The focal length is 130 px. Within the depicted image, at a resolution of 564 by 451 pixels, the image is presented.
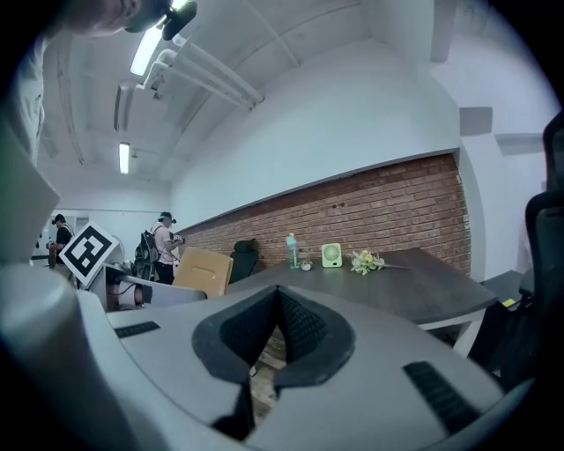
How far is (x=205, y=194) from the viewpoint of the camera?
2066 millimetres

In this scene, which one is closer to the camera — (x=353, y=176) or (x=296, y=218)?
(x=353, y=176)

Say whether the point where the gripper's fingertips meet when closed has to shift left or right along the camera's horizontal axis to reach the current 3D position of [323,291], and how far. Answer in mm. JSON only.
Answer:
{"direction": "right", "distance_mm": 194}

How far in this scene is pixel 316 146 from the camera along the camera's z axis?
3.470 feet

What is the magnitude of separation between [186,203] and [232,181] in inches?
69.14

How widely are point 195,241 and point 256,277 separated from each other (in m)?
2.49

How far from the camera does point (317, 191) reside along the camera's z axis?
119.8 centimetres

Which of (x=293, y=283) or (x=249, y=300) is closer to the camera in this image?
(x=249, y=300)

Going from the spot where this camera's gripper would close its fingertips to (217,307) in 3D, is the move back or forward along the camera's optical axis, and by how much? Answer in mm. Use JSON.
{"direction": "back", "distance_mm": 39}

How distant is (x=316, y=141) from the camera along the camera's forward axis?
1054 millimetres

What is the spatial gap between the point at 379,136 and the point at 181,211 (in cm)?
376.0

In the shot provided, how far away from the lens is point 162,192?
3.26 meters

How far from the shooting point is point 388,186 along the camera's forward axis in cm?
87.1

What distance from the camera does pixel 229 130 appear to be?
1.75 metres

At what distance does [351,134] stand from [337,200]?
56.7cm

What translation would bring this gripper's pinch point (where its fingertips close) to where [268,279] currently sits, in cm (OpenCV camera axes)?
(-8.2, 31.4, 70.9)

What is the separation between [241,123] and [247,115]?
144mm

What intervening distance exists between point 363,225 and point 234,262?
139.3 centimetres

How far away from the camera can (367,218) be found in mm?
971

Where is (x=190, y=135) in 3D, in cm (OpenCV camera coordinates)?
(-179.2, -172.1, 203.1)

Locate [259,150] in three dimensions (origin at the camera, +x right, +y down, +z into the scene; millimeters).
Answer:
(-260, -836, 1411)

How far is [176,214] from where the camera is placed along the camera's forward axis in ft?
10.00

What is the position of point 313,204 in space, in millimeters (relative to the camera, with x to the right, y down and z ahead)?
(292, -168, 1222)

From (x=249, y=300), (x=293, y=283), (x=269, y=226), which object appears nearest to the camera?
(x=249, y=300)

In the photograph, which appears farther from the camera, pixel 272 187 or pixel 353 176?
pixel 272 187

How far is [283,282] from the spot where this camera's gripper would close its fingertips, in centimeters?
69.6

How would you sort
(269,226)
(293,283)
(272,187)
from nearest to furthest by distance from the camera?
(293,283) → (272,187) → (269,226)
